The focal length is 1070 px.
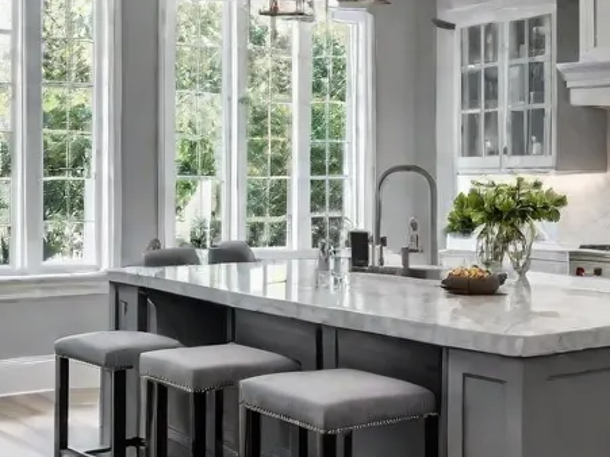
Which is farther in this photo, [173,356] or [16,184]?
[16,184]

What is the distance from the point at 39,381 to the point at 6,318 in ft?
1.42

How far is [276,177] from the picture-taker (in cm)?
753

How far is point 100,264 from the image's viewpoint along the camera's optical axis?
6811mm

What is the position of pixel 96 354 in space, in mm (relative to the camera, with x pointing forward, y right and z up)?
(4196, -792, -480)

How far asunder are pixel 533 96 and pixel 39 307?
3331mm

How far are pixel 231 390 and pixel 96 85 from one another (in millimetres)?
2864

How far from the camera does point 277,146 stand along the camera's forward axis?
7.52 meters

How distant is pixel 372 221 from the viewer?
803 centimetres

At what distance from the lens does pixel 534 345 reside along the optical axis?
271 centimetres

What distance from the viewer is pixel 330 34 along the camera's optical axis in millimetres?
7815

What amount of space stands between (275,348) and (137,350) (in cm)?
52

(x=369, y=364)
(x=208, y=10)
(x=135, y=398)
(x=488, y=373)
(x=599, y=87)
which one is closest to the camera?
(x=488, y=373)

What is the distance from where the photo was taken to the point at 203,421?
3721mm

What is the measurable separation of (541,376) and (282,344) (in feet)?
5.15

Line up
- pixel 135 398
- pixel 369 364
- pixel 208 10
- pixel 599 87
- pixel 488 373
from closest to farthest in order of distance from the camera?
pixel 488 373
pixel 369 364
pixel 135 398
pixel 599 87
pixel 208 10

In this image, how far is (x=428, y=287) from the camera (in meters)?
3.95

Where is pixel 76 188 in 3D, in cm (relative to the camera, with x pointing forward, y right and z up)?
(675, -141, 25)

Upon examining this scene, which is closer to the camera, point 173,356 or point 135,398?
point 173,356

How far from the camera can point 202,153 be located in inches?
283

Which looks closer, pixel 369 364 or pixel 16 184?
pixel 369 364

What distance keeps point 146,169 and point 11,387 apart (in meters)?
1.55

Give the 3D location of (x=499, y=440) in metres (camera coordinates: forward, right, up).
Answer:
(2.80, 0.51, -0.55)
